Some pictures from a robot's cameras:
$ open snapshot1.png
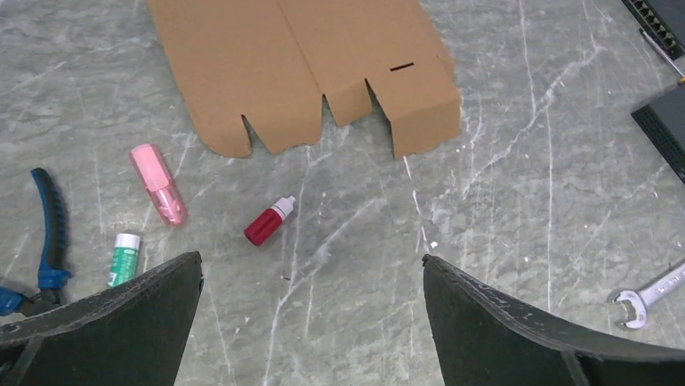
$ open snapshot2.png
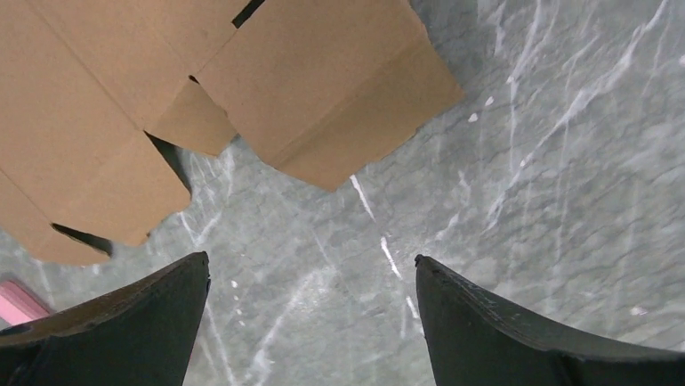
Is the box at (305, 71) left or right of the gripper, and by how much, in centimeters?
left by 0.3
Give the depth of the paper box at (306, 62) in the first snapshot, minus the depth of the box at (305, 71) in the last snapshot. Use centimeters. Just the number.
25.9
